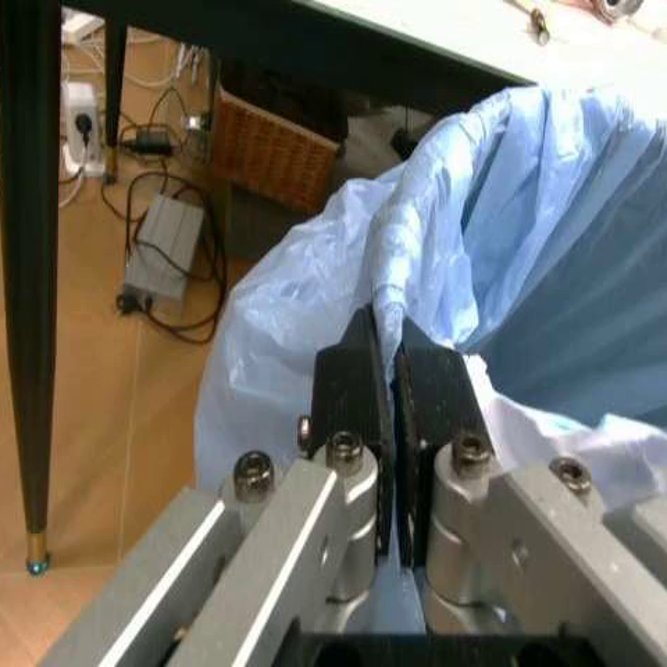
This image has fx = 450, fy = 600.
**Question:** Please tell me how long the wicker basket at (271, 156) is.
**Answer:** Tip to tip, the wicker basket at (271, 156) measures about 293mm.

